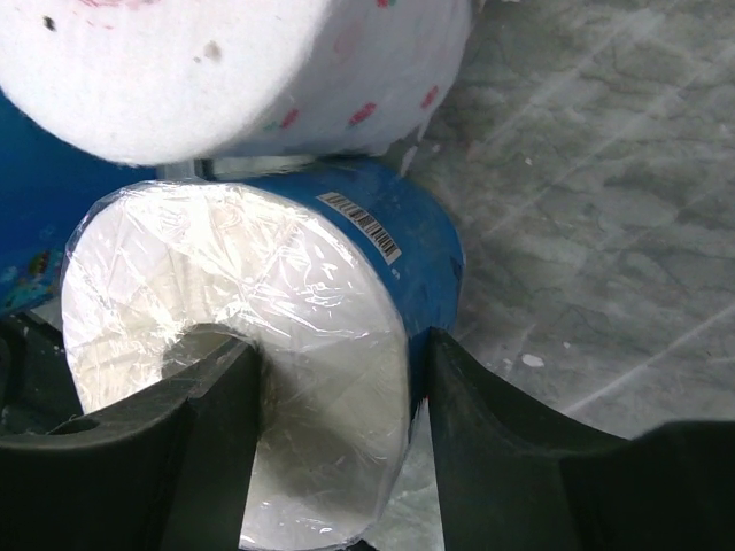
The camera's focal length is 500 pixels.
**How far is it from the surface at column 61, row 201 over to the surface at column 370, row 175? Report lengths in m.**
0.123 metres

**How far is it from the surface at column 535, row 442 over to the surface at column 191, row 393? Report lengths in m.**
0.060 metres

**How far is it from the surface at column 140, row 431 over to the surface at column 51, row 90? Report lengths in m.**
0.091 metres

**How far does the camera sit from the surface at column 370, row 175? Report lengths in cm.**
16.6 centimetres

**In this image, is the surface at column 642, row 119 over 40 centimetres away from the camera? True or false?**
False

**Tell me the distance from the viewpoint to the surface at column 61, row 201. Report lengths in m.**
0.191 metres

